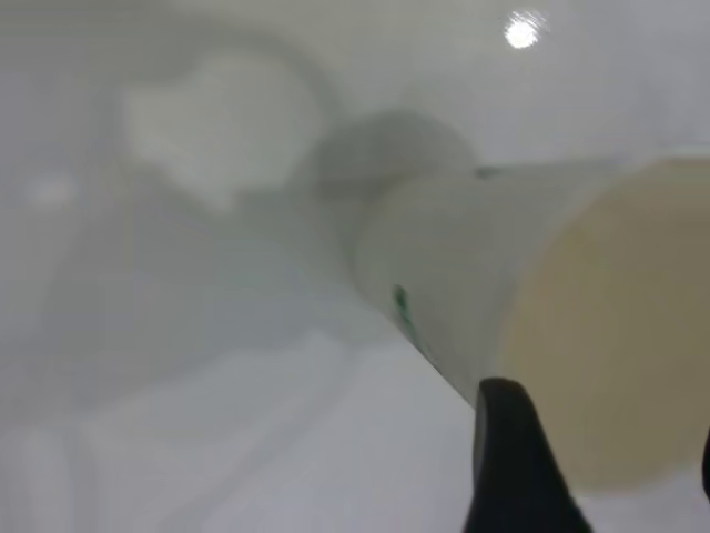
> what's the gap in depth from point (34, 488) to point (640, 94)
Estimated 2.5 inches.
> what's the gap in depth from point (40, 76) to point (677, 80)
Estimated 3.9 inches.
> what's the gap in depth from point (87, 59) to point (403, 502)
Estimated 3.5 inches.
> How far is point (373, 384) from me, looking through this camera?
11.4 inches or so.
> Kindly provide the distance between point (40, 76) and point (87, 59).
Somewhere around 0.6 inches.
